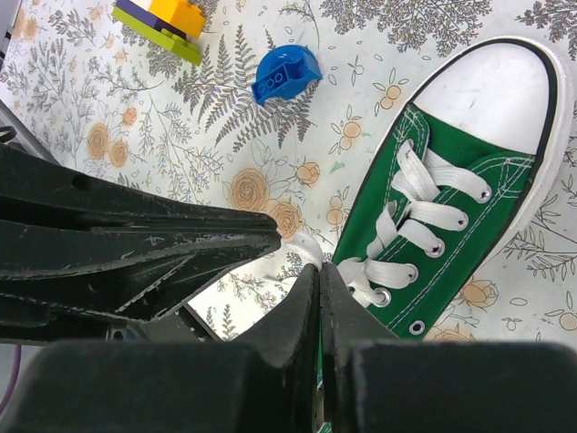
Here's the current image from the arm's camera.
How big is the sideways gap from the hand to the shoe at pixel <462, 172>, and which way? right 6.6 cm
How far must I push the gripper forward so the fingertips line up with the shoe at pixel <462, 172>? roughly 5.5 cm
